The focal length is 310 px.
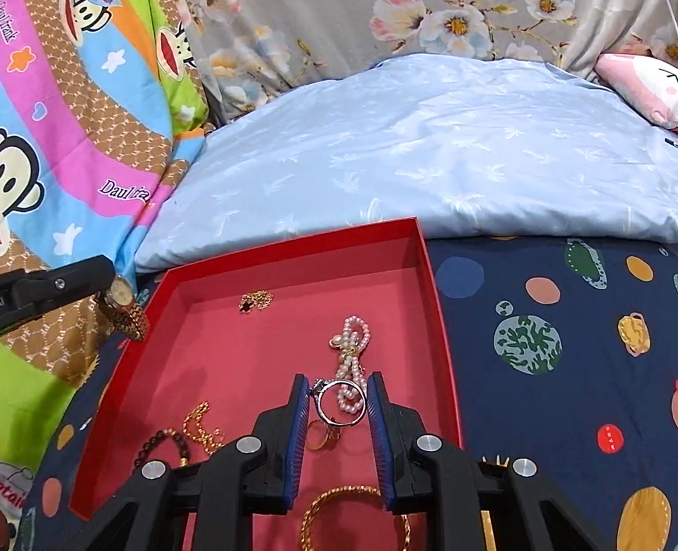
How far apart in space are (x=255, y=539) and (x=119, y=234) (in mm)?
422

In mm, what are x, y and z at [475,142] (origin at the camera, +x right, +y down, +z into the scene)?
(176, -177, 360)

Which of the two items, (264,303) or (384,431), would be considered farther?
(264,303)

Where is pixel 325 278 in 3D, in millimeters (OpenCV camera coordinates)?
(-12, 2, 276)

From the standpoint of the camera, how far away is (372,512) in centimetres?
13.0

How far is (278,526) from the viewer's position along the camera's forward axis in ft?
0.439

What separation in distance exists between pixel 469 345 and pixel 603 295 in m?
0.132

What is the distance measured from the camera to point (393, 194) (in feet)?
0.976

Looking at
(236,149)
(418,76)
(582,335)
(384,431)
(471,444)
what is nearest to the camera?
(384,431)

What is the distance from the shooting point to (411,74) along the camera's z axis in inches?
29.47

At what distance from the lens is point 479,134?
15.05 inches

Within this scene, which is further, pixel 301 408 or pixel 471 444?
pixel 471 444

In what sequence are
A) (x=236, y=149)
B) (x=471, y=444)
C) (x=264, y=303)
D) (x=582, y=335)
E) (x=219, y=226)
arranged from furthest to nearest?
(x=236, y=149) > (x=219, y=226) > (x=264, y=303) > (x=582, y=335) > (x=471, y=444)

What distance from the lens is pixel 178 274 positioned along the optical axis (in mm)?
283

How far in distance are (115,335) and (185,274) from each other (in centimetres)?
15.7

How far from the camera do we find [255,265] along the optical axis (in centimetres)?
27.3

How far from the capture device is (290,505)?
0.062 m

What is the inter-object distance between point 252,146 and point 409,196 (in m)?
0.409

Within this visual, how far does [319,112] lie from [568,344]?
68.4cm

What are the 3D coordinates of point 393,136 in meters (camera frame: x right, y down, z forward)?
(0.078, -0.201, 0.421)

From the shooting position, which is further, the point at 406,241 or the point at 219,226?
the point at 219,226

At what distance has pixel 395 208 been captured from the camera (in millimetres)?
277

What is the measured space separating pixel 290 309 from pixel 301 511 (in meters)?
0.162
